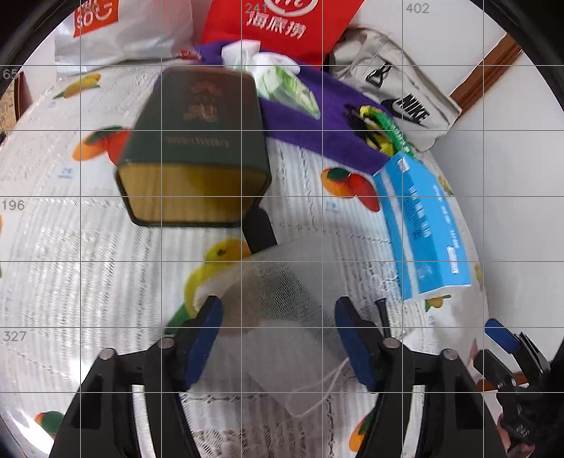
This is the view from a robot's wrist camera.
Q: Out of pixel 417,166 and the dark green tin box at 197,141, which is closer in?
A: dark green tin box at 197,141
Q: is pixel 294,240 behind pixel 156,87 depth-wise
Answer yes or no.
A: Yes.
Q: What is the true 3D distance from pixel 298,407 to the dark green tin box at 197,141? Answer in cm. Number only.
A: 16.7
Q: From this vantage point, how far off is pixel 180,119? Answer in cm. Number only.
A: 9.1
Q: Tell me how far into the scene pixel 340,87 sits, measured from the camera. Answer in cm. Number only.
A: 30.8
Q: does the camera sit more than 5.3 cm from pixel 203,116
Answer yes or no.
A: Yes.
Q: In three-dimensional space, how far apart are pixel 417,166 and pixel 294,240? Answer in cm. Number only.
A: 17.4
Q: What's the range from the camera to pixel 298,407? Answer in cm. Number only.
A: 11.4
